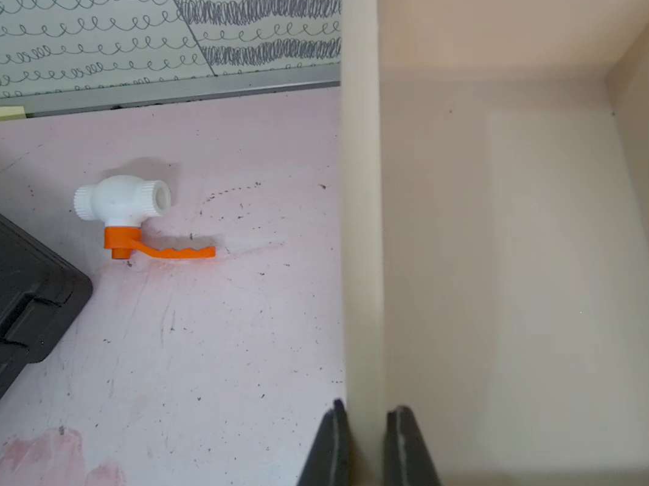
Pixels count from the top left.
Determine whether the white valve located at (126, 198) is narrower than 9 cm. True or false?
True.
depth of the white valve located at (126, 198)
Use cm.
That's 34.5 cm.
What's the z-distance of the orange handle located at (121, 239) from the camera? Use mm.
Looks like 347 mm.
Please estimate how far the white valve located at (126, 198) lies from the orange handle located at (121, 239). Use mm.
I get 32 mm.
